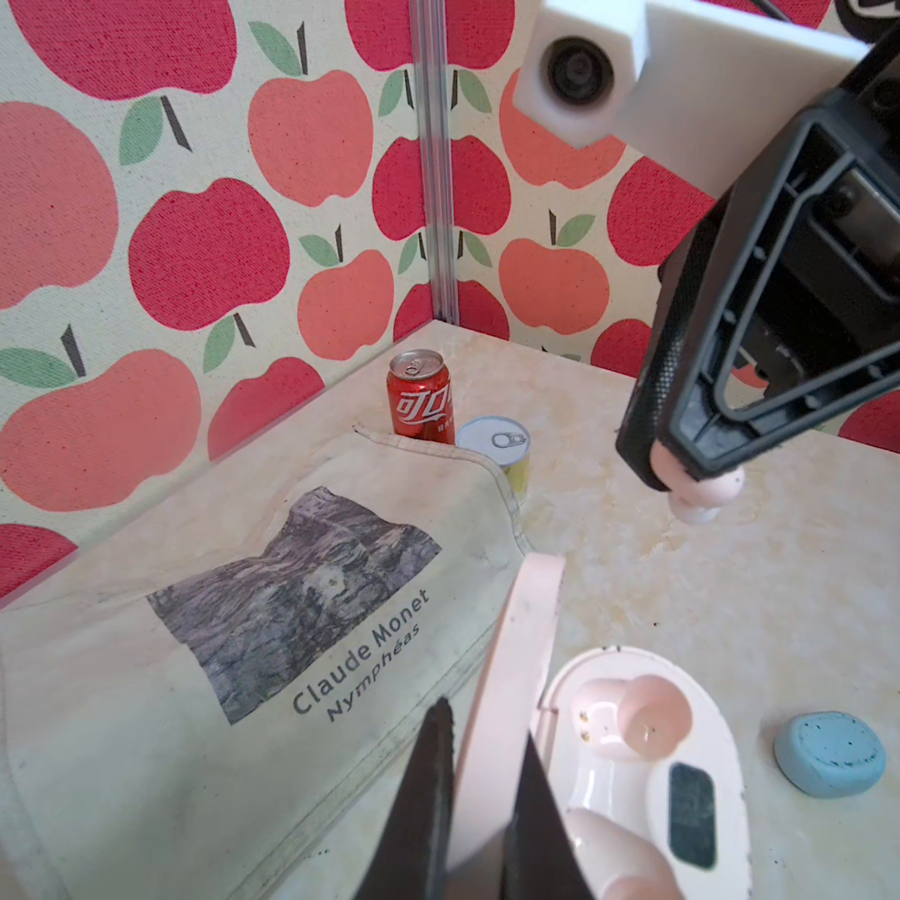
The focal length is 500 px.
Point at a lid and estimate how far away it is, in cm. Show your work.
Position in the image: (490, 436)
Endpoints: (466, 423), (527, 452)
Span in pixels = √((527 - 466)² + (452 - 423)²) = 68 px
True span ≈ 7.0 cm
Depth = focal length × true span / span in pixels = 500 × 7.0 / 68 = 51.5 cm
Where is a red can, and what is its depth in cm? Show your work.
Position in the image: (420, 391)
Endpoints: (389, 402), (451, 395)
Span in pixels = √((451 - 389)² + (402 - 395)²) = 62 px
True span ≈ 6.1 cm
Depth = focal length × true span / span in pixels = 500 × 6.1 / 62 = 49.2 cm
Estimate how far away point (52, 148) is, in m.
0.424
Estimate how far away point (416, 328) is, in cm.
88.3
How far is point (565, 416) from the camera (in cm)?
63.0
